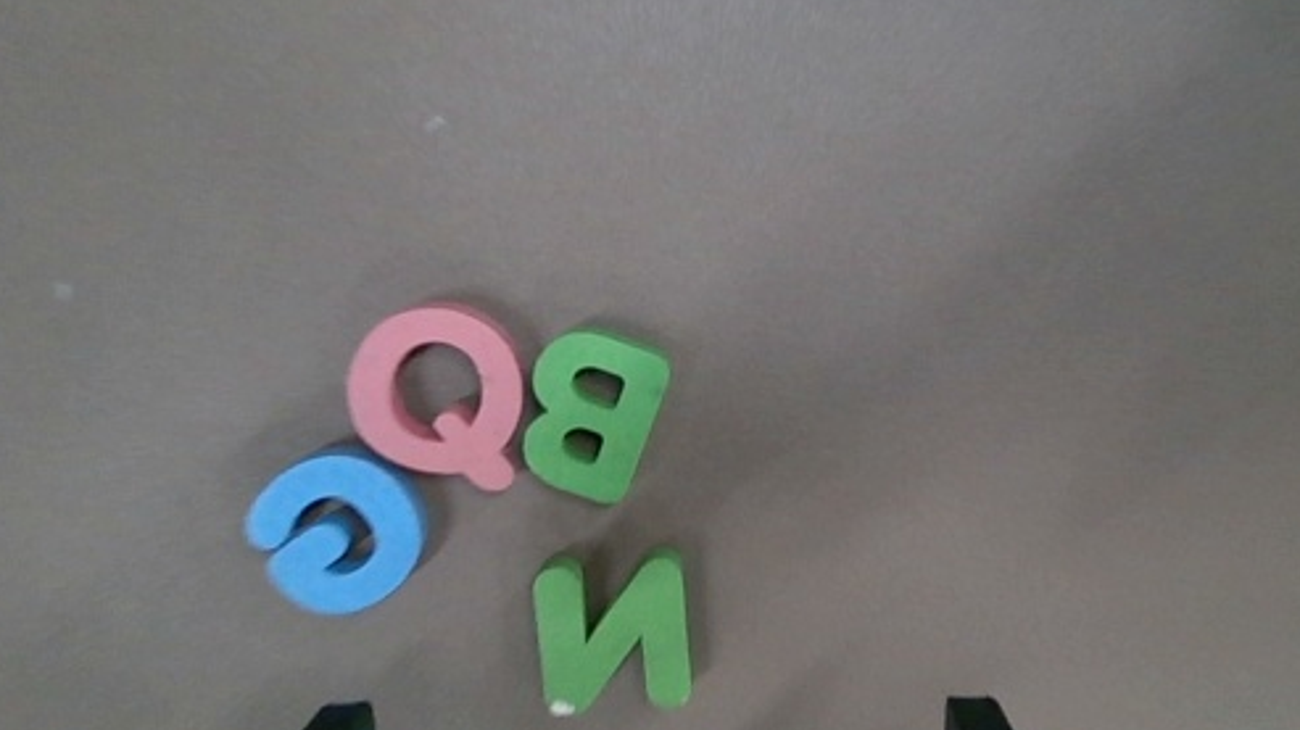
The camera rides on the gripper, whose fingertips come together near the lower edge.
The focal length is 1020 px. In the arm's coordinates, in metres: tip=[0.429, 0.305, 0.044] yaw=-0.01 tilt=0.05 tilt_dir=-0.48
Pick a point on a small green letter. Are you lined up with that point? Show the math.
Small green letter: at (650, 612)
Spot straight below the gripper: (662, 622)
Gap right in the picture ≈ -0.003 m
Gap up in the picture ≈ 0.003 m
Picture right, in the arm's axes = (cos(yaw), sin(yaw)) = (cos(-0.01), sin(-0.01)) = (1.000, -0.010)
Picture up, in the arm's axes = (-sin(yaw), cos(yaw)) = (0.010, 1.000)
Move = gap right * picture right + gap up * picture up = -0.003 * (1.000, -0.010) + 0.003 * (0.010, 1.000) = (-0.003, 0.003) m
Target = tip + move = (0.429, 0.305) + (-0.003, 0.003) = (0.426, 0.308) m
Distance to move = sqrt((-0.003)^2 + 0.003^2) = 0.004 m
Lined up (within 0.02 m)? 0.004 < 0.02, so yes
